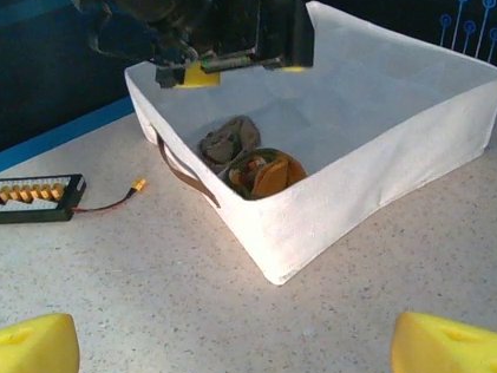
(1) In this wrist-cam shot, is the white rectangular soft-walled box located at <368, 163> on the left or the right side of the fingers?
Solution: right
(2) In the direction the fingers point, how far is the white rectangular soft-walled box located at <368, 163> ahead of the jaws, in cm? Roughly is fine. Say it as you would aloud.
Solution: thirty-one centimetres
